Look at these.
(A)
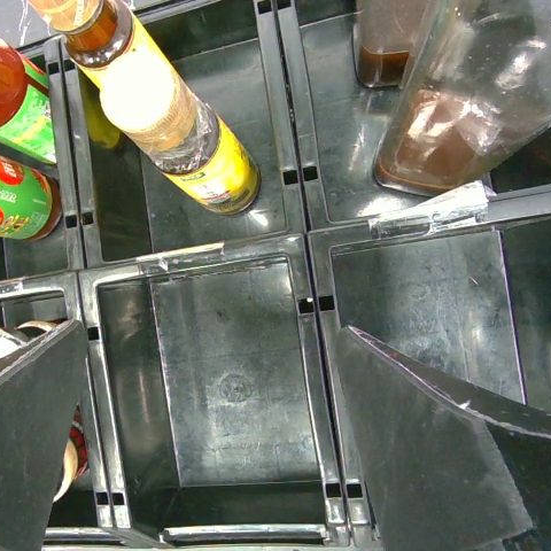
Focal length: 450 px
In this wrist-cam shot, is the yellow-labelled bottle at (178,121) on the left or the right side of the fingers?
left
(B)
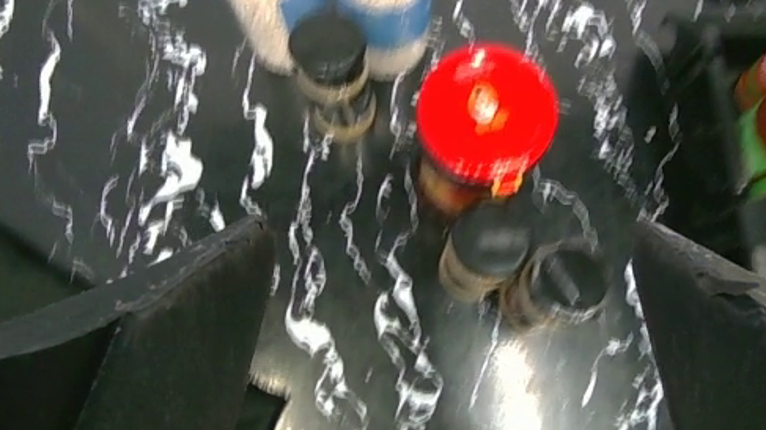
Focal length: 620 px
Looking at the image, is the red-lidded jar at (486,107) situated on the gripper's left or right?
right
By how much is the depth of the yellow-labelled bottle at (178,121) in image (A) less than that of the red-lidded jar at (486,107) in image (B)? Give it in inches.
4.6 in
